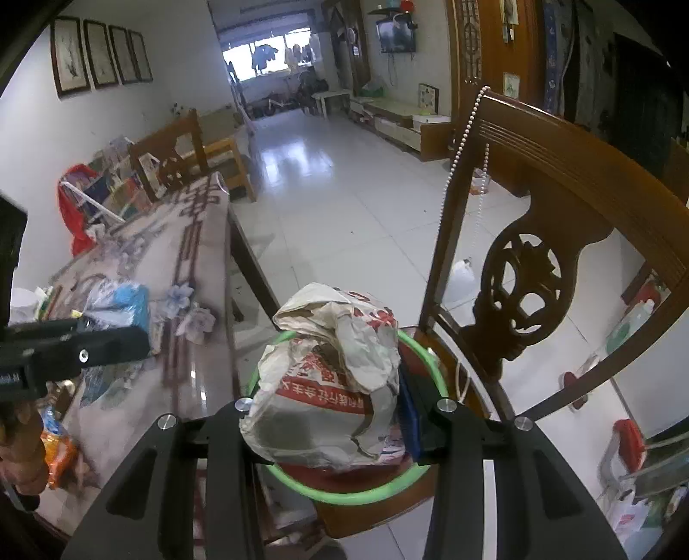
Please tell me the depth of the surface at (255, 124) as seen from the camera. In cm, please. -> 425.7 cm
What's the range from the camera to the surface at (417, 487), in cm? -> 37.5 cm
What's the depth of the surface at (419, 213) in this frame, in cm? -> 163.4 cm
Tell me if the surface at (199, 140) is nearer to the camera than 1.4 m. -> yes
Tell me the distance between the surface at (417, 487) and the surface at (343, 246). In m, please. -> 1.296 m
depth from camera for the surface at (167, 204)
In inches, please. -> 23.1 in
